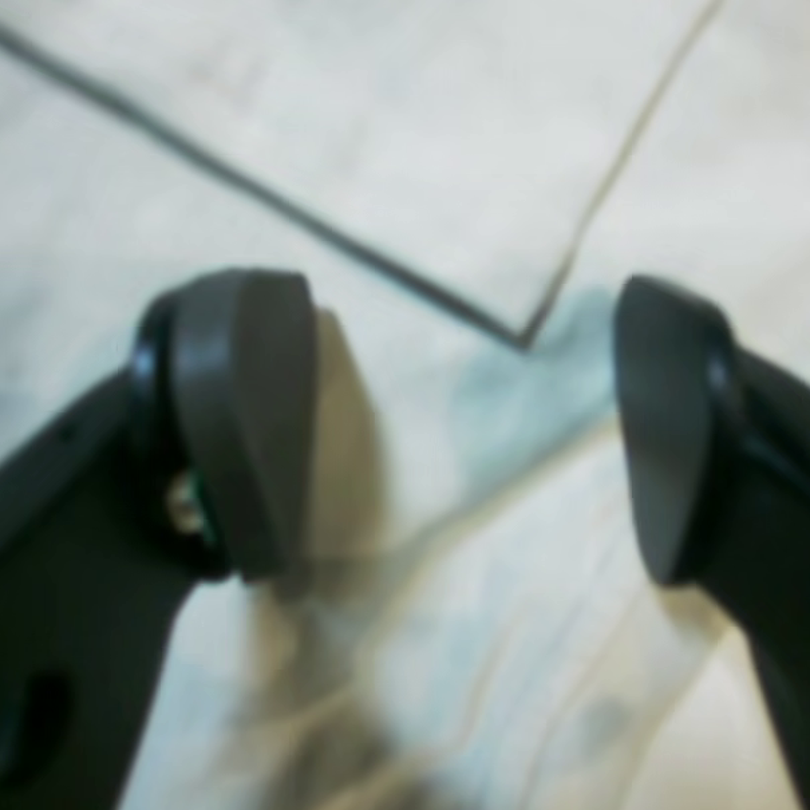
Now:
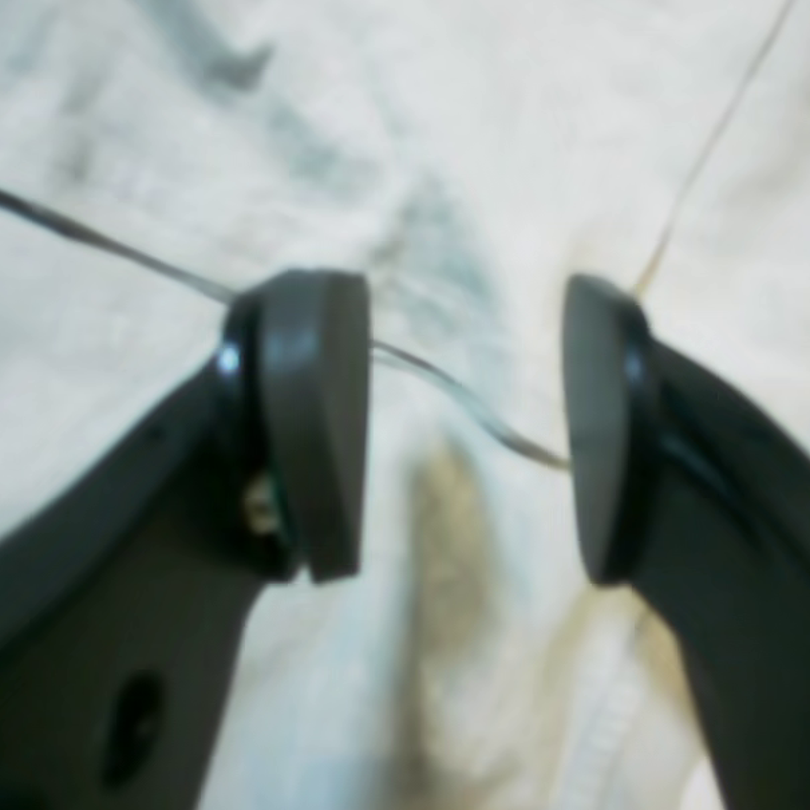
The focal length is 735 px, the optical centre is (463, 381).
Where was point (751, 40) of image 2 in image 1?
out of view
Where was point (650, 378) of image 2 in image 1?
on the gripper
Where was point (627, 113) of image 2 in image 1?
out of view
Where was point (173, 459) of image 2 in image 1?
on the gripper
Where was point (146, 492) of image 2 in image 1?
on the gripper
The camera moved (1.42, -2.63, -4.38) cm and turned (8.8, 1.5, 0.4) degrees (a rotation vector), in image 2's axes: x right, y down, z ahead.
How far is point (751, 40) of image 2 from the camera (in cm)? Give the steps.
Match in image 1: out of view, so can't triangulate
Depth ≈ 16.2 cm
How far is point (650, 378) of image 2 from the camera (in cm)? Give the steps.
Match in image 1: it moves with the camera, so can't triangulate
Depth ≈ 8.9 cm
